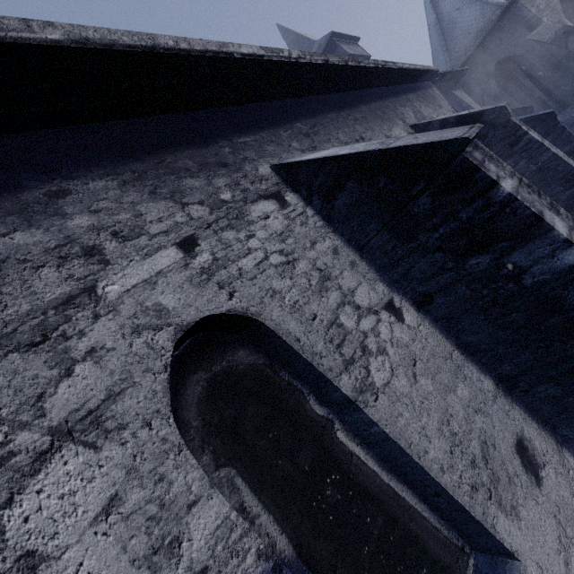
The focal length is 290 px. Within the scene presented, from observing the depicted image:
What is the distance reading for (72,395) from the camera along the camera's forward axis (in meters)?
1.35

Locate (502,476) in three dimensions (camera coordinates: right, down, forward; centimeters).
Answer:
(165, 145, 219)

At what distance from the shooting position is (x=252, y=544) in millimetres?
1351

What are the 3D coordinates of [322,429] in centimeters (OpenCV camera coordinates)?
(26, 105, 212)

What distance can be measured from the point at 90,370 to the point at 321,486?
5.24 ft

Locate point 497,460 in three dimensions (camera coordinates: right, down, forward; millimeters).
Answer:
(1650, 1362, 2252)

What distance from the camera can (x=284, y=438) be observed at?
1.98 m

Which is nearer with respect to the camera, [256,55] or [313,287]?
[313,287]

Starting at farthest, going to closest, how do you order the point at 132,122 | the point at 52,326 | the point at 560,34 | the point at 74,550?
the point at 560,34 > the point at 132,122 > the point at 52,326 > the point at 74,550

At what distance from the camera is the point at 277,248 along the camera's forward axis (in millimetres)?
2422

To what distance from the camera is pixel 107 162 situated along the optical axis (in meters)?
2.13

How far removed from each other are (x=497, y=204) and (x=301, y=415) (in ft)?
6.82

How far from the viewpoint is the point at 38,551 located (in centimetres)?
108

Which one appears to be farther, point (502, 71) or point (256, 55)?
point (502, 71)

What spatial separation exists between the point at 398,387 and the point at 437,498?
2.55ft

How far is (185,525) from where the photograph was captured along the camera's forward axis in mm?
1286

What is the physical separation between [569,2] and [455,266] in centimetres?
1737

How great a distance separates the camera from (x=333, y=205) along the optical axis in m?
2.78

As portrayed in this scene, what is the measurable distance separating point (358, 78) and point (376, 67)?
17.0 inches

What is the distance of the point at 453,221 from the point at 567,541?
253 cm

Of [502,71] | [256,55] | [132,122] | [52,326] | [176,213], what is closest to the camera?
[52,326]

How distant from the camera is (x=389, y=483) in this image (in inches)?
84.0

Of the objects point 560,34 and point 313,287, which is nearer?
point 313,287
